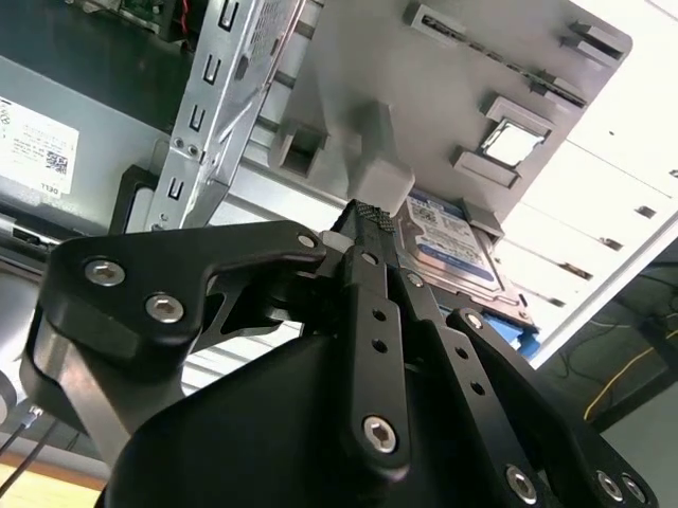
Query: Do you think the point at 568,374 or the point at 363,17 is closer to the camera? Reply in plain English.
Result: The point at 363,17 is closer.
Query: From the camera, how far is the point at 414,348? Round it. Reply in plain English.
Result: Close to 10 centimeters.
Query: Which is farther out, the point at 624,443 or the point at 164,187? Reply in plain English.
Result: The farther one is the point at 624,443.
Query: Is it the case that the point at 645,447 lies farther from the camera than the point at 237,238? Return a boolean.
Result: true
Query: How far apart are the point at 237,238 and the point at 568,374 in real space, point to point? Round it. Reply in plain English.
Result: Approximately 187 centimeters.
